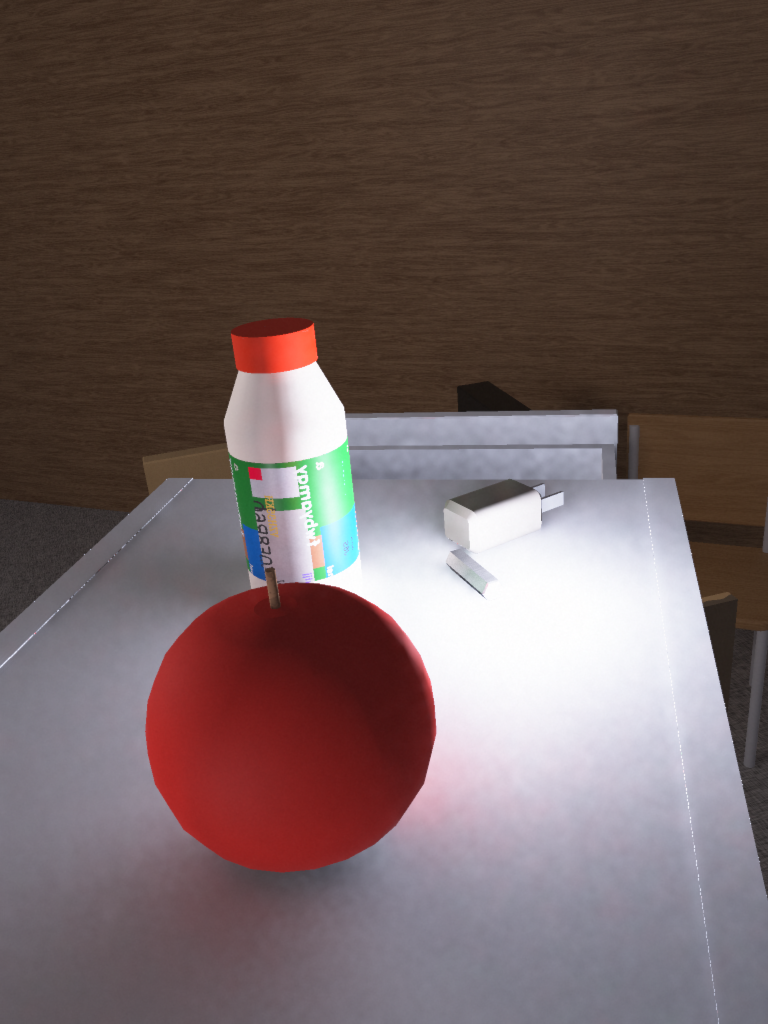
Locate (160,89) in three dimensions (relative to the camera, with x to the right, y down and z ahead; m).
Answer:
(-0.856, -1.617, 3.416)

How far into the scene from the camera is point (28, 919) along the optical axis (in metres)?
0.224

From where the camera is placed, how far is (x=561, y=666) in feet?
0.994

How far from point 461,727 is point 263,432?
12.3cm

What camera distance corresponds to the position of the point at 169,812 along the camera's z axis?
0.834 ft

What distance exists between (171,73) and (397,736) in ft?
12.094

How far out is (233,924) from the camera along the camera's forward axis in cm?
21.7

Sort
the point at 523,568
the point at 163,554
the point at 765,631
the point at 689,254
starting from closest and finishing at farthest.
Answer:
the point at 523,568, the point at 163,554, the point at 765,631, the point at 689,254

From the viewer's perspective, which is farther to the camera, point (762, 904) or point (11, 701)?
point (11, 701)

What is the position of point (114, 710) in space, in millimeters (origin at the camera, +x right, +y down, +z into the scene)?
(-91, 67, 302)

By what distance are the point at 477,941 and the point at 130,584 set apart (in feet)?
0.759

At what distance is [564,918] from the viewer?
210 mm

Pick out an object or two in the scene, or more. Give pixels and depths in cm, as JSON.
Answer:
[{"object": "bottle", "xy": [290, 459], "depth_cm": 32.0}]

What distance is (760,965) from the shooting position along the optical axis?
0.638 feet

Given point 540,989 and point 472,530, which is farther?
point 472,530

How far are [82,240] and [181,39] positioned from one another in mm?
961

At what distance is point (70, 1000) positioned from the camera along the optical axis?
202 mm

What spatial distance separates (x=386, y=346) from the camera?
3500mm
